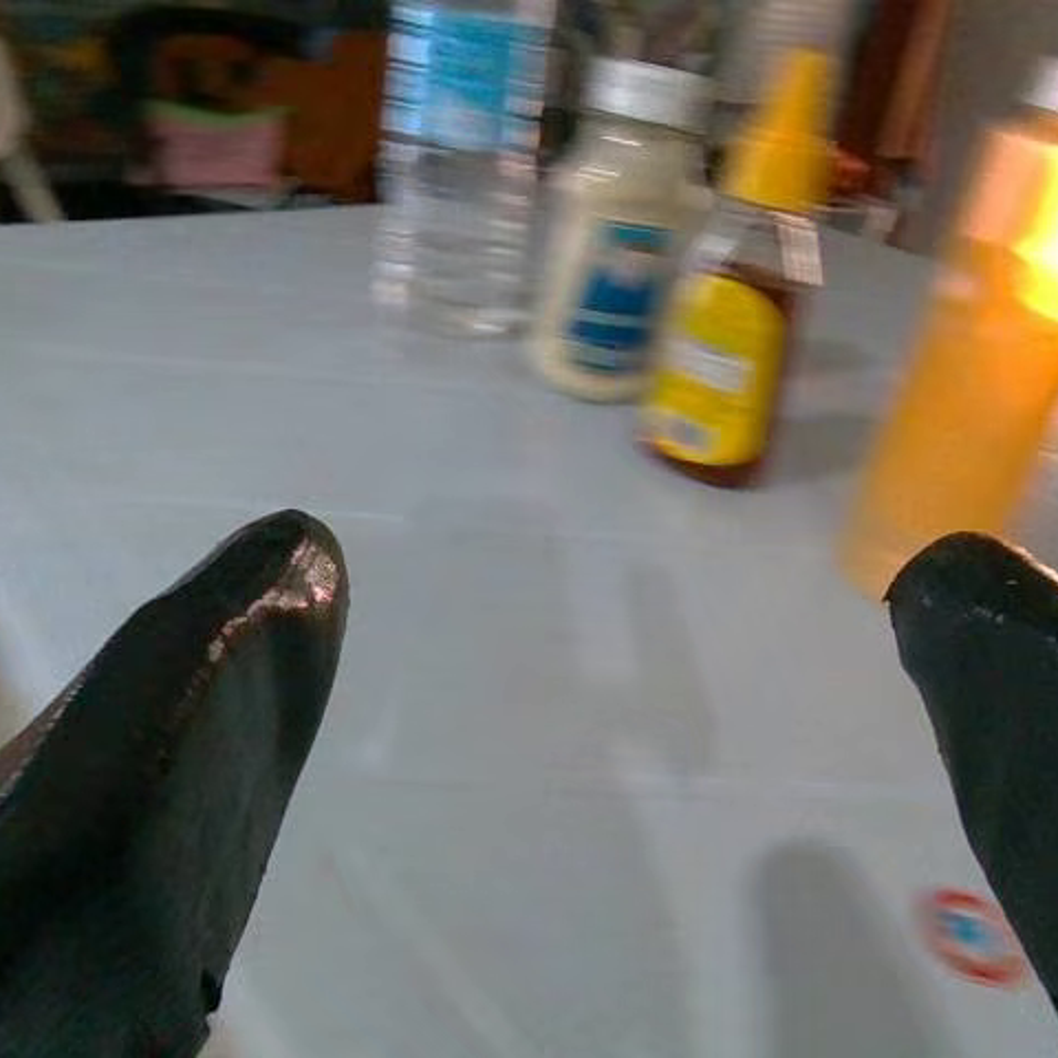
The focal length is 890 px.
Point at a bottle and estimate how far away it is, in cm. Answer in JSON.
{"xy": [629, 197], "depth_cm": 38.4}
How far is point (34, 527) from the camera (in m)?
0.285
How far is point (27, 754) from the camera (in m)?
0.062
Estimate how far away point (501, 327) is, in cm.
47.0
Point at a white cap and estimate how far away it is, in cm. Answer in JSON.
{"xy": [629, 89], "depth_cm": 36.8}
